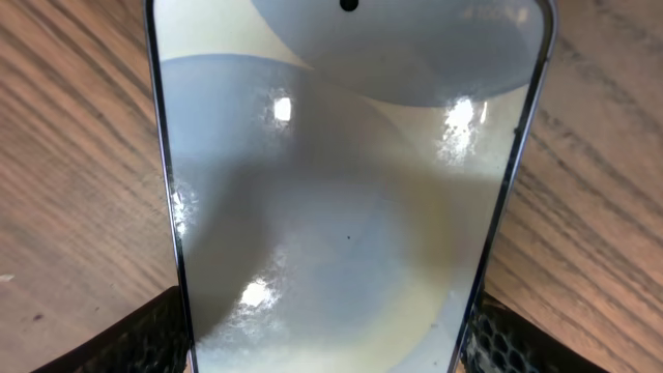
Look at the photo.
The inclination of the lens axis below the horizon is 65 deg.
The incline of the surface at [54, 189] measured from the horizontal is 0 deg.
